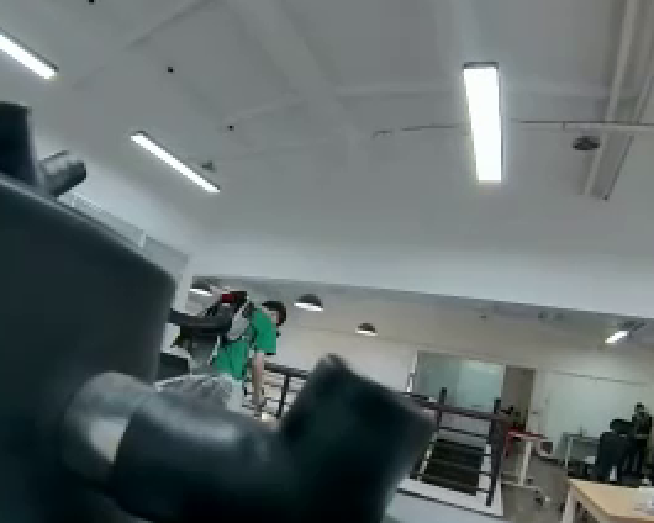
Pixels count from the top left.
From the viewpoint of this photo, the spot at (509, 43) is 2.51 m away.
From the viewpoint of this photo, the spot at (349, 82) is 3.45 m away.
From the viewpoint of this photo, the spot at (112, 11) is 2.88 m away.
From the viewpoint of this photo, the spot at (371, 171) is 4.68 m away.
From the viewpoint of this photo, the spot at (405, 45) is 2.90 m away.
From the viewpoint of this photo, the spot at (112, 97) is 3.97 m away.
